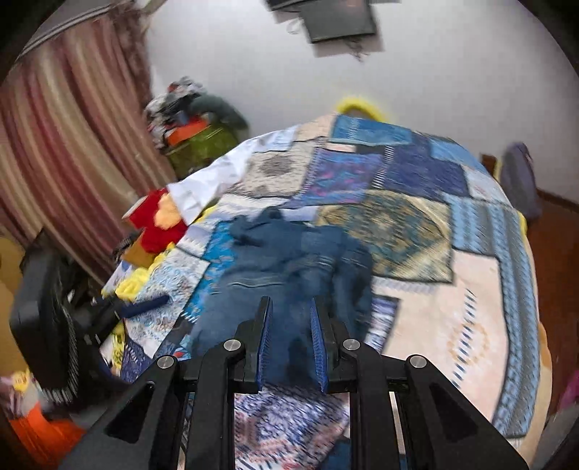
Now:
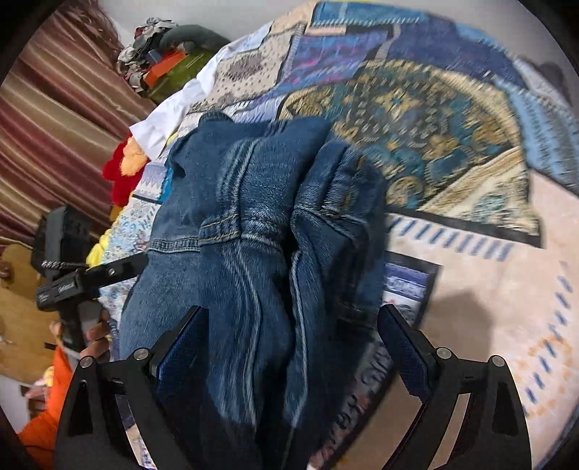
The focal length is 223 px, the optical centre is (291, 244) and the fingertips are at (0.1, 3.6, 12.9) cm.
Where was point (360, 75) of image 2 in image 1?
[365, 201]
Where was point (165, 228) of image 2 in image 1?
[242, 274]
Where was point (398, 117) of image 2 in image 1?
[382, 229]
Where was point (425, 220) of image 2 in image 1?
[392, 279]
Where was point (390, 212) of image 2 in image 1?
[374, 275]
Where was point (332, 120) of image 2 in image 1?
[349, 228]
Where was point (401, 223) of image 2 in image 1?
[379, 280]
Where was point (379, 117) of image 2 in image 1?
[373, 229]
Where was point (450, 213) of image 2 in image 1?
[406, 275]
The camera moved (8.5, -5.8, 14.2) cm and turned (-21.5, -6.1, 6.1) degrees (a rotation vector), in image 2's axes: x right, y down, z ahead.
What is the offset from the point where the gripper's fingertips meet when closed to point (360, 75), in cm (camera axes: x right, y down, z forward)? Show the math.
In image 1: (365, 201)
Lens distortion: too large to triangulate
Depth by eye ≈ 16.4 cm
Right of the camera ≈ 6.8 cm
Down from the camera ≈ -16.6 cm
From the fingertips = (right, down, depth) - fingertips = (6.8, -16.6, 16.4) - (0.1, 3.6, 12.9) = (6.7, -20.2, 3.5) cm
Between the fingers? no
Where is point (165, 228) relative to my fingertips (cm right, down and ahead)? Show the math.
In image 1: (242, 274)
Lens distortion: too large to triangulate
Depth by eye ≈ 17.5 cm
Right of the camera ≈ -11.2 cm
Down from the camera ≈ -1.4 cm
From the fingertips = (right, down, depth) - fingertips = (-11.2, -1.4, 17.5) - (0.1, 3.6, 12.9) = (-11.3, -5.0, 4.6) cm
Between the fingers? no
